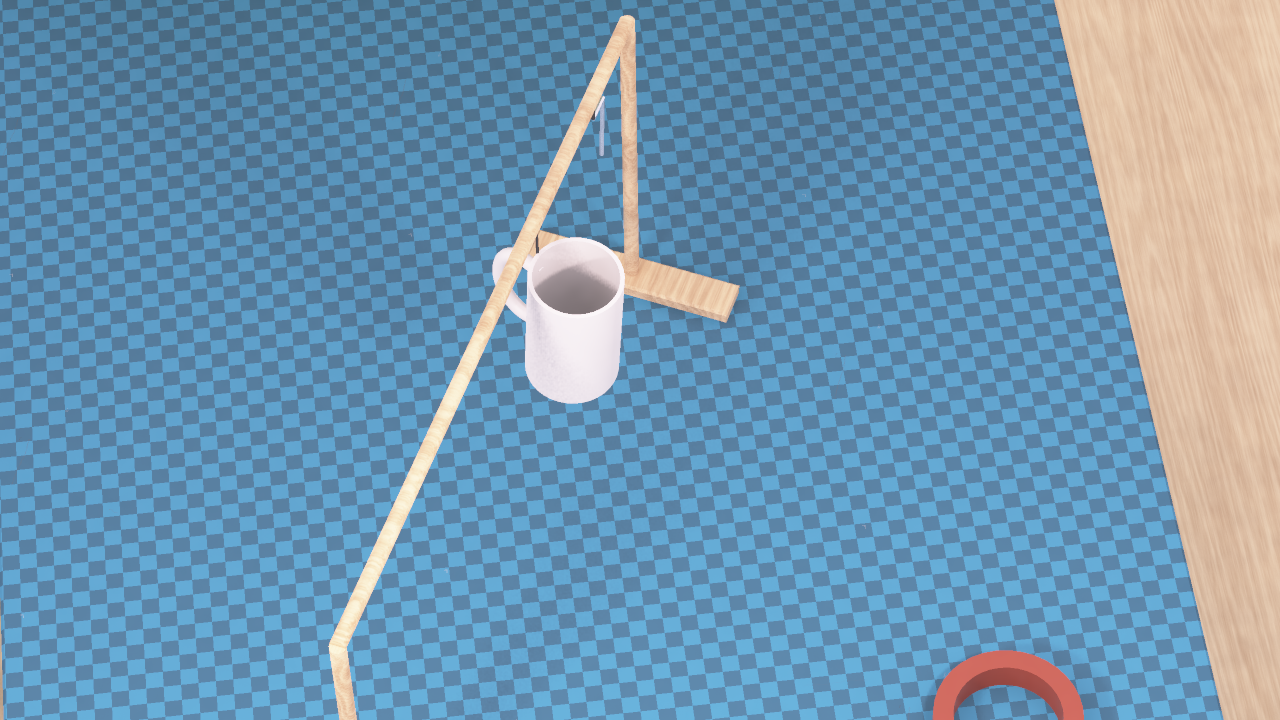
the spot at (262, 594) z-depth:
9 feet.
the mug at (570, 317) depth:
8 feet.
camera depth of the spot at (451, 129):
10 feet.
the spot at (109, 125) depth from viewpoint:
10 feet.
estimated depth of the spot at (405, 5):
10 feet.
